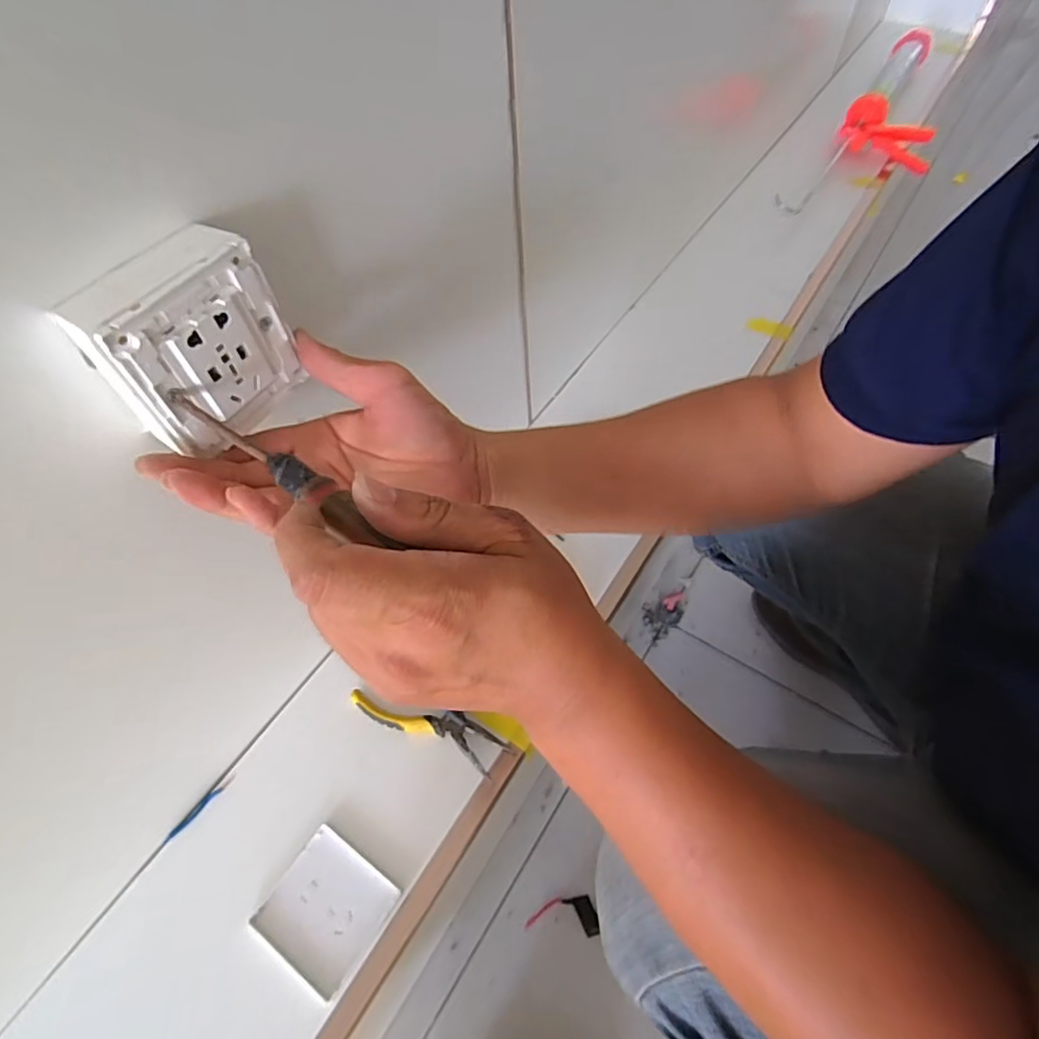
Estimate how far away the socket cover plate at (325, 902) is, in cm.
46.7
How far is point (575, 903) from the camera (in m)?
0.61
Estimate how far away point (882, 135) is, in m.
0.91
